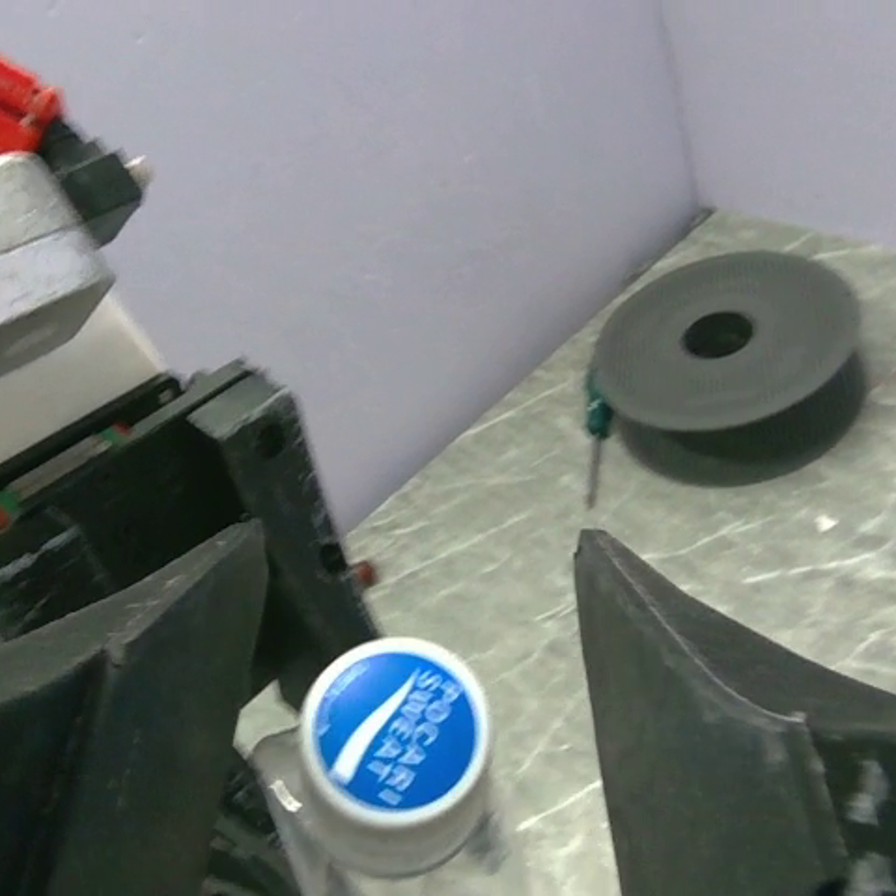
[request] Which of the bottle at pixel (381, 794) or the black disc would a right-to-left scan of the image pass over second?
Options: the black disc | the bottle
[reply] the bottle
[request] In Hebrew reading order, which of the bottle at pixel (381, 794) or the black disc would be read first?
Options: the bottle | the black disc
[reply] the black disc
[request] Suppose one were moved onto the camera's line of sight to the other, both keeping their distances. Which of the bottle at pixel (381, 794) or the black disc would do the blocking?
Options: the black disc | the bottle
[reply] the bottle
